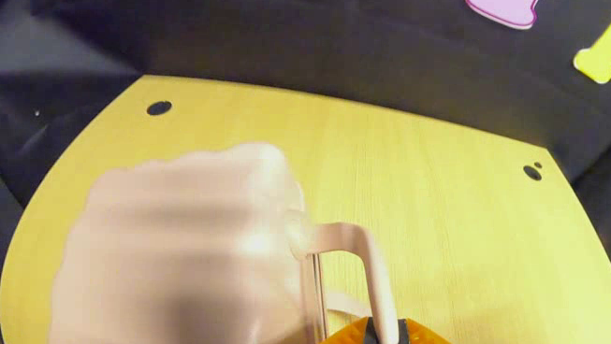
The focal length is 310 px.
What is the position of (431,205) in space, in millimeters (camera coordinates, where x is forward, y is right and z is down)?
(477, 211, 64)

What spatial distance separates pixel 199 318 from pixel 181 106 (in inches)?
23.20

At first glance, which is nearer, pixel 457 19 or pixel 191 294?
pixel 191 294

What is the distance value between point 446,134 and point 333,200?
35.2 cm

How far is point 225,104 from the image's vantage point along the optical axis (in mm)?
628

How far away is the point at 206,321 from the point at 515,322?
0.43 m

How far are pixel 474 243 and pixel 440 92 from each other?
36.2 cm

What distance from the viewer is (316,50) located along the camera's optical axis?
1.736 ft

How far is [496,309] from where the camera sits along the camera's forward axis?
331 mm

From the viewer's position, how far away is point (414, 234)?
1.418ft

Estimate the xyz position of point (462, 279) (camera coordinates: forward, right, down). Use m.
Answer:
(0.373, 0.220, 0.180)

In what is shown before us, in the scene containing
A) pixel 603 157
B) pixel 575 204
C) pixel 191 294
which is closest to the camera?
pixel 191 294

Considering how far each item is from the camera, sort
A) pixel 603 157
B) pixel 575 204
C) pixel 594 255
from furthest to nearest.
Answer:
1. pixel 603 157
2. pixel 575 204
3. pixel 594 255

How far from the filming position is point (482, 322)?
318 millimetres

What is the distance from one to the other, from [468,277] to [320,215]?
0.25m

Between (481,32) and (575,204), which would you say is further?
(575,204)

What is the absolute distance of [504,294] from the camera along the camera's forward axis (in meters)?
0.35

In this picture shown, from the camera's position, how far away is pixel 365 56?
52.7 centimetres

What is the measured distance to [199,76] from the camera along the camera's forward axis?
62.1 centimetres

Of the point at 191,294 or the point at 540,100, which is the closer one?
the point at 191,294

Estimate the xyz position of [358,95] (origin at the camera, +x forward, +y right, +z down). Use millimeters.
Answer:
(618, 105, -183)

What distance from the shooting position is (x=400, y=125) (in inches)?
24.75

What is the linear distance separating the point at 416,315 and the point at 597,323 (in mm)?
378
